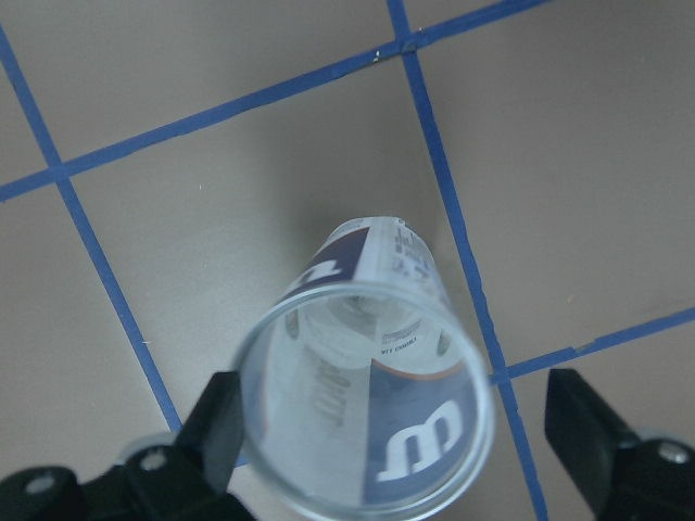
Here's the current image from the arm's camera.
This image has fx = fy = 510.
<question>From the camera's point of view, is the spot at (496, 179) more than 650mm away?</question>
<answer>Nope.</answer>
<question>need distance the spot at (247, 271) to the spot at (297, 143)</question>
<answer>~94mm.</answer>
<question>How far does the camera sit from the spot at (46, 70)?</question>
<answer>~322mm.</answer>
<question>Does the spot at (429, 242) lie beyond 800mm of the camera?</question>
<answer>Nope.</answer>
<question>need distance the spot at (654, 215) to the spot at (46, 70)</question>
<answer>~413mm.</answer>
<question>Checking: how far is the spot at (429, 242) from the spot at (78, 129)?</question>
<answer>~243mm.</answer>
